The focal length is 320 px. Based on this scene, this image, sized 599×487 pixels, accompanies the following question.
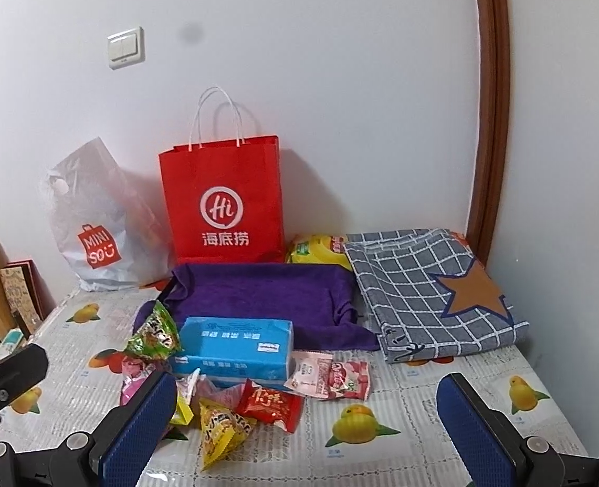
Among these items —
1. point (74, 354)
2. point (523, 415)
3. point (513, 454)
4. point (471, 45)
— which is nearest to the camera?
point (513, 454)

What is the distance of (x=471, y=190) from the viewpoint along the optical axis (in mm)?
711

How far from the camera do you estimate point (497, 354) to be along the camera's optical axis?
1.377 ft

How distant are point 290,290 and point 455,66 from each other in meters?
0.613

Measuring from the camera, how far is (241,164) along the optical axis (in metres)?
0.571

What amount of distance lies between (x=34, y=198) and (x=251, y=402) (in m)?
0.840

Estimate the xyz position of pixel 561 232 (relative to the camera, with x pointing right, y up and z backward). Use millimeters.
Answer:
(467, 36, -439)

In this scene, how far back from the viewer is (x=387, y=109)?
25.11 inches

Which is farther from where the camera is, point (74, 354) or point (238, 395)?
point (74, 354)

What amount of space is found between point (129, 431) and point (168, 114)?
2.289 ft

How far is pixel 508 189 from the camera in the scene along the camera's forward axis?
2.000 feet

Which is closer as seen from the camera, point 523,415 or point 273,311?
point 523,415

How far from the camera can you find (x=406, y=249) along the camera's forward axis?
65.4 centimetres

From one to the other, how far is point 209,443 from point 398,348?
0.271 meters

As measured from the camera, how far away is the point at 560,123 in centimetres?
40.9

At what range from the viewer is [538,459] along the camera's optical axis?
0.050 metres

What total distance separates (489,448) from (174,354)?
0.381 metres

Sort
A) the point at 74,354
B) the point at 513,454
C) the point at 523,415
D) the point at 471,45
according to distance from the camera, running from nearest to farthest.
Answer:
the point at 513,454, the point at 523,415, the point at 74,354, the point at 471,45

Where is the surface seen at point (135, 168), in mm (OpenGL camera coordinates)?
(-381, 184, -678)

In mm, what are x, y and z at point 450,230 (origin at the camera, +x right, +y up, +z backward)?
(379, 39, -755)

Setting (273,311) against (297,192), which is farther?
(297,192)

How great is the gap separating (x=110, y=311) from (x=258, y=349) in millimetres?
368

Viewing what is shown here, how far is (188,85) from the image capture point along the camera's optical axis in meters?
0.608
